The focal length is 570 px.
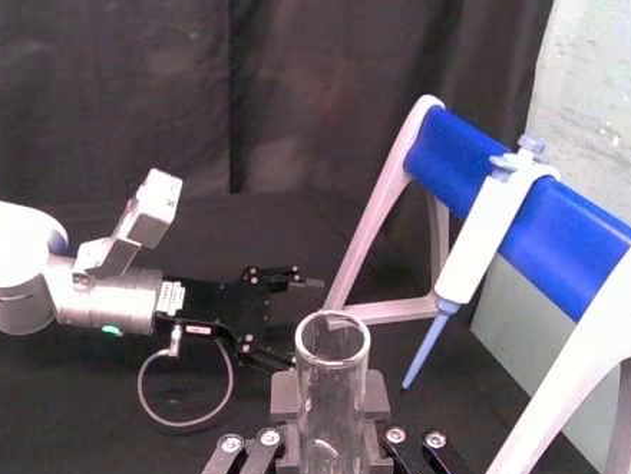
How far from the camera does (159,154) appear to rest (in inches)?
32.98

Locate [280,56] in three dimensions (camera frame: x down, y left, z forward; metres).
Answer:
(-0.272, 0.053, 0.838)

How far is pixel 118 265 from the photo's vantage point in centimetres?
42.2

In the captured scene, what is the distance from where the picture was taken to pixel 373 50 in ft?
2.835

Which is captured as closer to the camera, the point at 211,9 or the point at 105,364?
the point at 105,364

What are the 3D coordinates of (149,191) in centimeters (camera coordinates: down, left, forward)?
(-3.1, 11.2, 37.4)

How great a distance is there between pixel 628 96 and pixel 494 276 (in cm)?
40.8

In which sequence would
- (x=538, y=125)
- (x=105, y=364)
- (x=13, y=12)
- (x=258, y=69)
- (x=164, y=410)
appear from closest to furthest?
(x=164, y=410) < (x=105, y=364) < (x=13, y=12) < (x=258, y=69) < (x=538, y=125)

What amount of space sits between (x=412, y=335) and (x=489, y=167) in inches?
10.57

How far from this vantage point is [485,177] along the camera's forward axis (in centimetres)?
46.5

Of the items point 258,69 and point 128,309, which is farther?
point 258,69

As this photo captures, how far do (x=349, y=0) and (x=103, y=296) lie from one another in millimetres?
583

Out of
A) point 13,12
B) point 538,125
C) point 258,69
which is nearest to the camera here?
point 13,12

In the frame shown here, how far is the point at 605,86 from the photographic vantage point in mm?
800

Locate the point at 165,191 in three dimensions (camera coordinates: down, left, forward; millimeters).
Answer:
(-31, 102, 378)

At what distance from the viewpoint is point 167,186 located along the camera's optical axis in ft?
1.251

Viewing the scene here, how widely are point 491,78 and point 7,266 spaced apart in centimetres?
73.8

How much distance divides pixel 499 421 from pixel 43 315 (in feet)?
1.434

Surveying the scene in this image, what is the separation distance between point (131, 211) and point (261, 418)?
252mm

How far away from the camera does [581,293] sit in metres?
0.375

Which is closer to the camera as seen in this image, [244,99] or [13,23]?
[13,23]

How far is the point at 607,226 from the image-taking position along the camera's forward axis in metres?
0.367

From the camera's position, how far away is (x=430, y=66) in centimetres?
89.0
